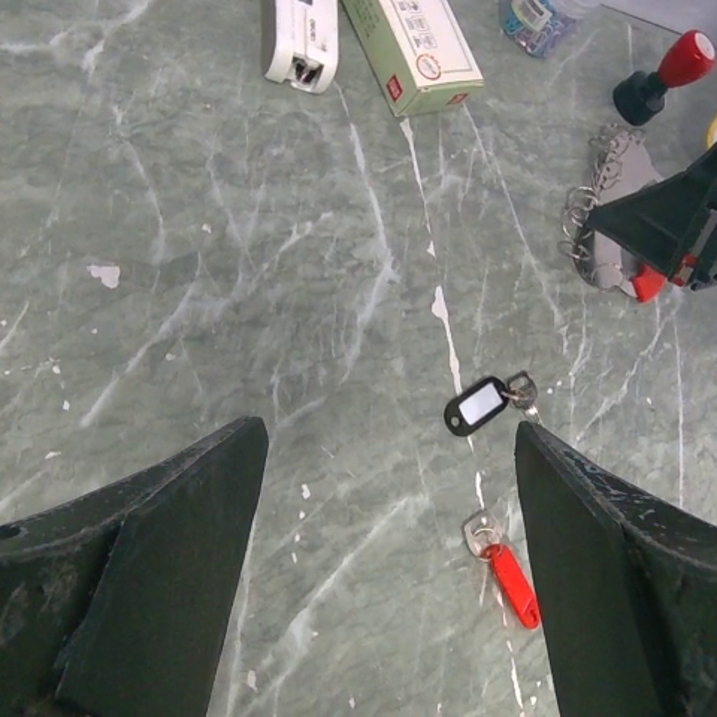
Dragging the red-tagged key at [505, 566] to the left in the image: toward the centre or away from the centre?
toward the centre

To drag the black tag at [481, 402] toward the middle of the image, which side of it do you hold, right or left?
left

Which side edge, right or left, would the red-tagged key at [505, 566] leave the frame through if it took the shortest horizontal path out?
right

